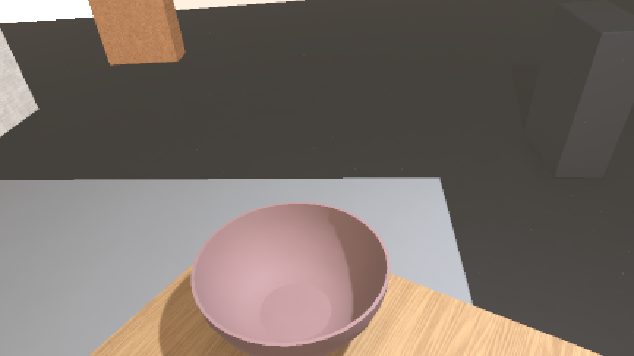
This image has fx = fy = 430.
depth of the point at [166, 175]: 187 centimeters
closer: the bowl at [292, 280] or the point at [606, 194]: the bowl at [292, 280]
distance camera to the point at [542, 320]: 116 centimeters
Euclidean distance the bowl at [292, 280] to the point at [542, 320]: 98 centimeters
measured depth of the point at [271, 132]: 215 centimeters
the point at [624, 141] distance from viewpoint: 188 centimeters
more distant: the point at [237, 82] or the point at [296, 117]: the point at [237, 82]
